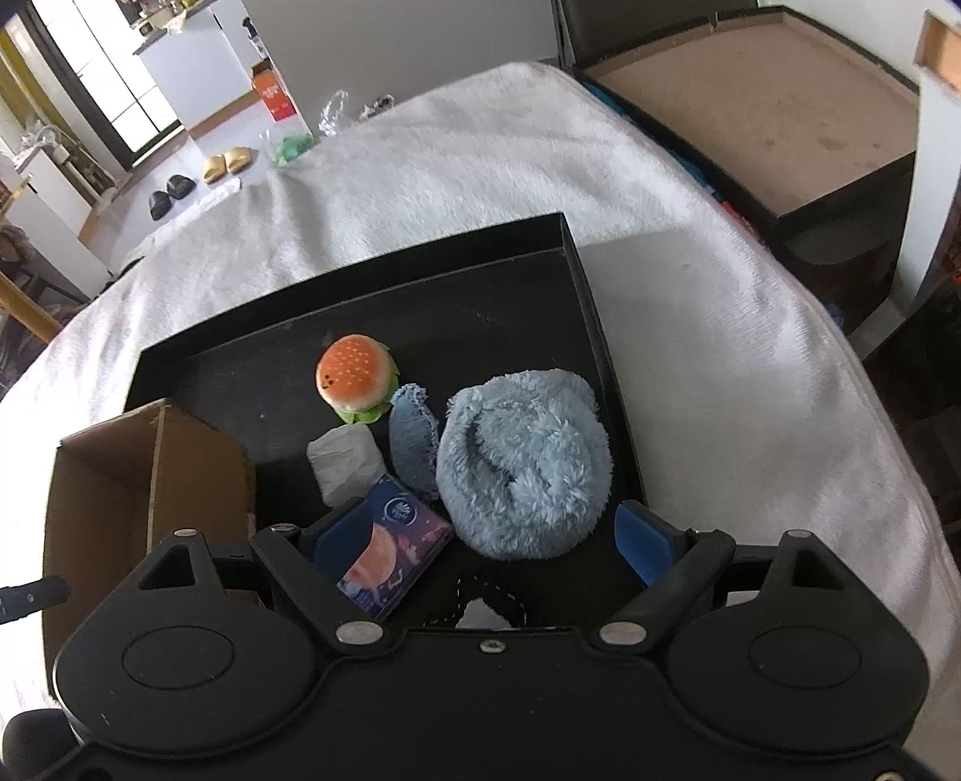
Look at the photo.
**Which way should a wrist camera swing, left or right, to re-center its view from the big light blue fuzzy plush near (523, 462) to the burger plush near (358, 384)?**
Left.

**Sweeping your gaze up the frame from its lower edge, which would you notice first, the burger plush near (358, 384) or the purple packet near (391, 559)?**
The purple packet.

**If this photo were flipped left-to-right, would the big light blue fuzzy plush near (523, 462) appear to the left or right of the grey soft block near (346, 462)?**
Left.

